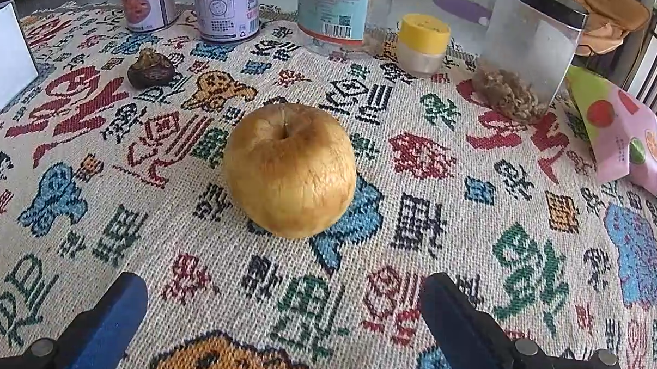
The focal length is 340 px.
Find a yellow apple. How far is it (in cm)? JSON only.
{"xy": [290, 171], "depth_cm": 13.9}
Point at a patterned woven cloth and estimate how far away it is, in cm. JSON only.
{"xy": [385, 187], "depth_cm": 19.2}
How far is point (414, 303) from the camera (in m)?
0.15
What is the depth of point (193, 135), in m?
0.22
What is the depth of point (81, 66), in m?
0.30
